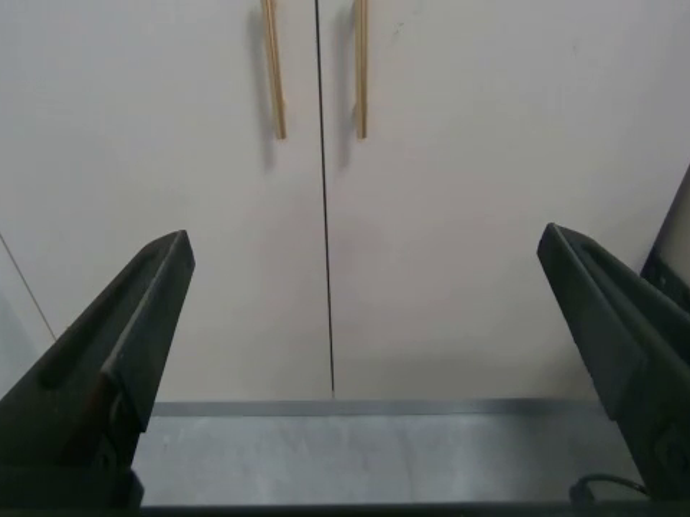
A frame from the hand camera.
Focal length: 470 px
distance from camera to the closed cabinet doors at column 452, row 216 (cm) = 55
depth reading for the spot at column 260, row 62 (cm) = 44
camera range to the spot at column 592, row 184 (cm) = 53
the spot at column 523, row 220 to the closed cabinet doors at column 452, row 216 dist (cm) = 9
